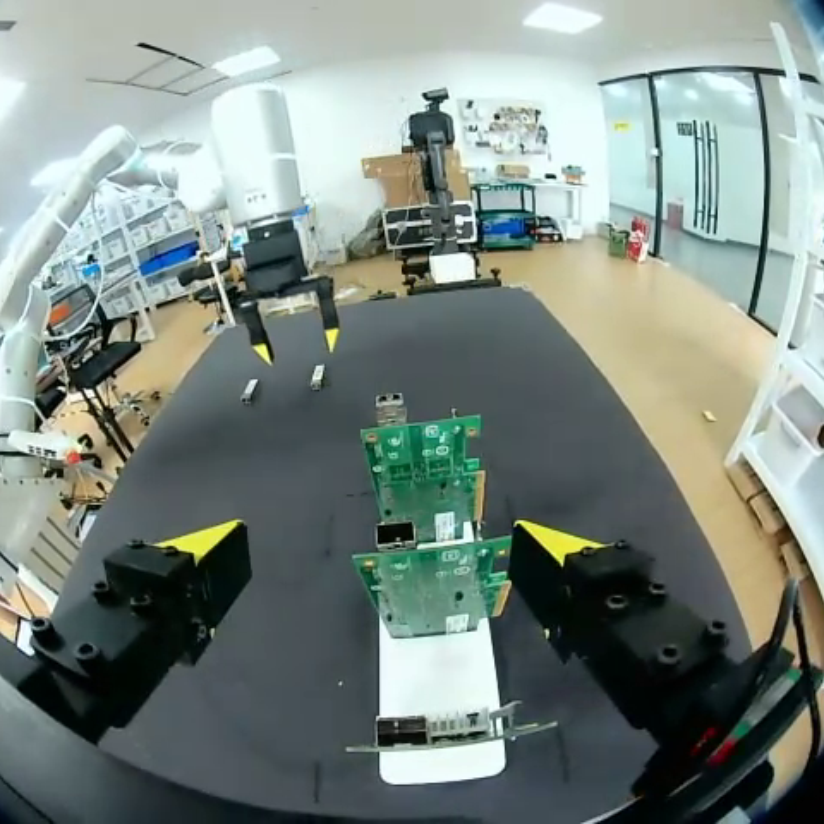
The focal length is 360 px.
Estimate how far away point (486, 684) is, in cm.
18.1
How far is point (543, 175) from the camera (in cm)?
322.7
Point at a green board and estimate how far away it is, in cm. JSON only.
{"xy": [424, 471], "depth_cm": 21.1}
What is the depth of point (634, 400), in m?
1.425
